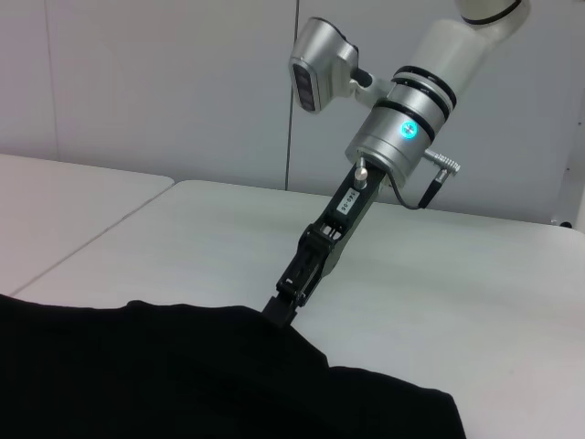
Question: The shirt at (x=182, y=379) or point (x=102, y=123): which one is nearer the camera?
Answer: The shirt at (x=182, y=379) is closer.

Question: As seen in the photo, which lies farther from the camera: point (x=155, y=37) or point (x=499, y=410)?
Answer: Point (x=155, y=37), by depth.

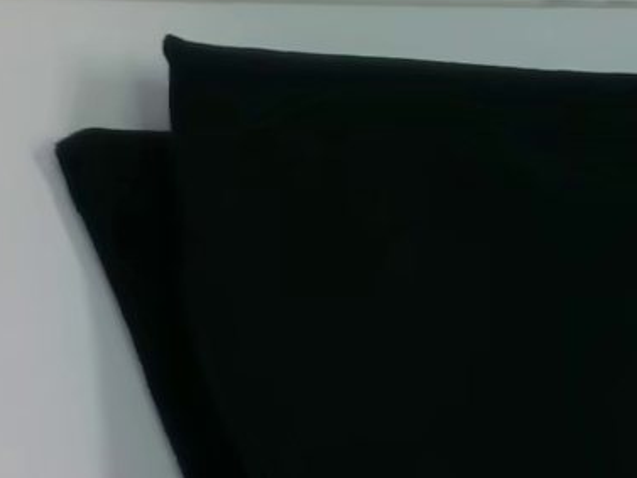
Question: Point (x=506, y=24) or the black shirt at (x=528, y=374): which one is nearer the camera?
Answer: The black shirt at (x=528, y=374) is closer.

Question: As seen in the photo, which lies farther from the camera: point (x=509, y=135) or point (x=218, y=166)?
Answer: Point (x=509, y=135), by depth.

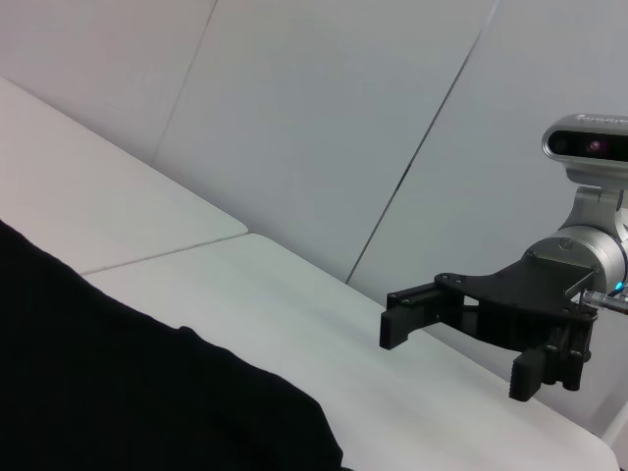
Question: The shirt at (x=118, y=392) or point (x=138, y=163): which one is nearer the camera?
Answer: The shirt at (x=118, y=392) is closer.

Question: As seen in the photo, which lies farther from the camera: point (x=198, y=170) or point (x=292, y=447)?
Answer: Point (x=198, y=170), by depth.

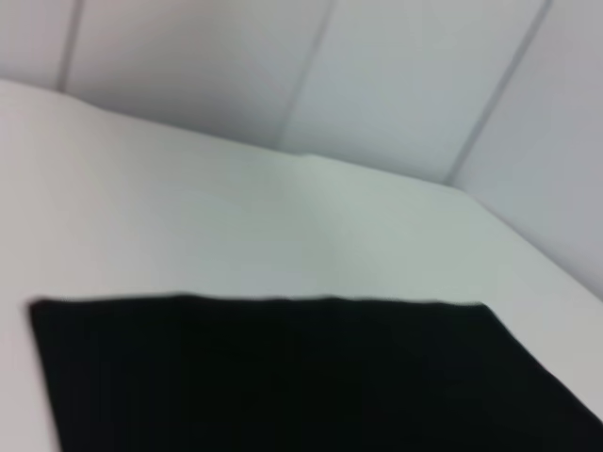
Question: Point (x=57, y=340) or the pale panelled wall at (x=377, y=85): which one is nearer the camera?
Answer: Point (x=57, y=340) is closer.

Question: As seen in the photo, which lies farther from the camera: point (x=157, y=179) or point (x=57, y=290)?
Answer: Point (x=157, y=179), by depth.

